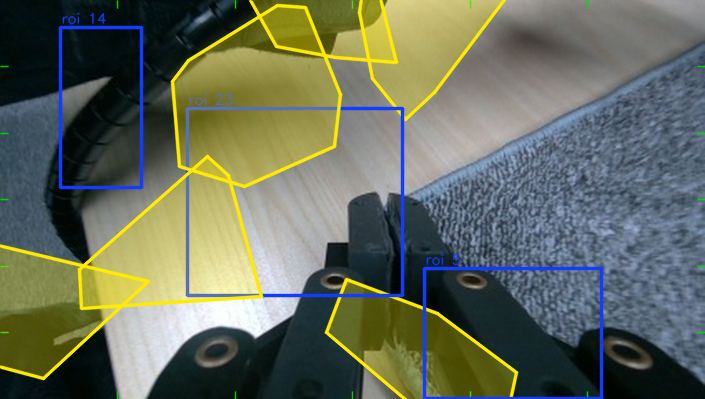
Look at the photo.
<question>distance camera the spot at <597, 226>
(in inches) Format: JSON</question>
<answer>{"answer_in": 5.4}</answer>
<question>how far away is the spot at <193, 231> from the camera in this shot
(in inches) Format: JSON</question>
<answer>{"answer_in": 5.5}</answer>
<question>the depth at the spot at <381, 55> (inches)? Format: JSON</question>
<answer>{"answer_in": 7.3}</answer>
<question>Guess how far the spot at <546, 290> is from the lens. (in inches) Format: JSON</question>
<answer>{"answer_in": 4.8}</answer>
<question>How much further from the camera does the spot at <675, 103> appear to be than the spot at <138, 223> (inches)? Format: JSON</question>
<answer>{"answer_in": 0.9}</answer>
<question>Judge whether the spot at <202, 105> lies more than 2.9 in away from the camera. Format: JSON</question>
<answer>{"answer": true}</answer>
